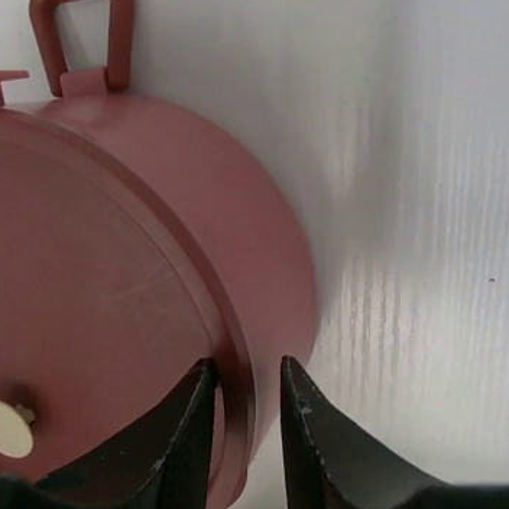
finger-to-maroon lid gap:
7.6 centimeters
